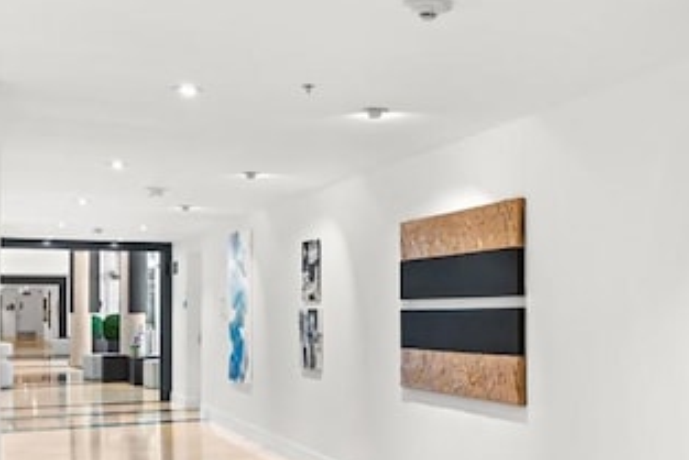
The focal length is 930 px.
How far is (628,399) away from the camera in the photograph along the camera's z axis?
420 centimetres

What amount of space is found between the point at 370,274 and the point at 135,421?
6.53m

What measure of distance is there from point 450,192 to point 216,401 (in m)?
6.77

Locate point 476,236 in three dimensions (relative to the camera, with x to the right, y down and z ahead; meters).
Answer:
(0.80, 0.04, 5.60)

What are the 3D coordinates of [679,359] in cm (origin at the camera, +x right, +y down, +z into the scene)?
(145, 56, 388)

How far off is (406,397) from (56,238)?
8828 mm

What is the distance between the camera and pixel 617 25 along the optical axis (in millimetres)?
3546

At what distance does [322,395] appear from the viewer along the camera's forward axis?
8136 mm

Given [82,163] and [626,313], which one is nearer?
[626,313]

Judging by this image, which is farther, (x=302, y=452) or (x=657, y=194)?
(x=302, y=452)

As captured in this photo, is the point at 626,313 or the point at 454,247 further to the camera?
the point at 454,247

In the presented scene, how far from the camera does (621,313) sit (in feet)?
14.1

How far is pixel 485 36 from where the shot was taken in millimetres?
3763

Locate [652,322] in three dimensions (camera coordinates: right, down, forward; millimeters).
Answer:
(1389, 413, 4062)

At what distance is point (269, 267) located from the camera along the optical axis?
9787 mm

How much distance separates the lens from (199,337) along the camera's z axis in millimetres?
13415

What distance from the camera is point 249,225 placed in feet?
34.7

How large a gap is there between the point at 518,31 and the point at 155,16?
137cm

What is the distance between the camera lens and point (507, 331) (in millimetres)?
5231

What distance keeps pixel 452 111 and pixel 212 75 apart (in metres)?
1.34

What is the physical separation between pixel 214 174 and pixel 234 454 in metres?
3.22

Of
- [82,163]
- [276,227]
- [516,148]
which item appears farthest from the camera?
[276,227]

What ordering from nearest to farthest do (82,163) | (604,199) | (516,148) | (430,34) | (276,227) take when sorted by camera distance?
1. (430,34)
2. (604,199)
3. (516,148)
4. (82,163)
5. (276,227)
